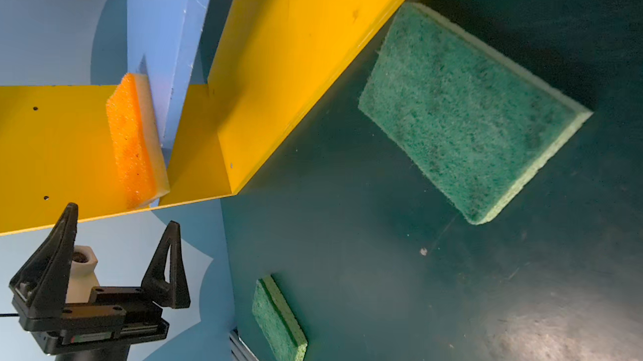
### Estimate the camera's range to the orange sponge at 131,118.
32.7 centimeters

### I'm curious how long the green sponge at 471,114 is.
11.5 centimeters

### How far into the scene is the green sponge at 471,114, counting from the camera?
17.7 centimeters

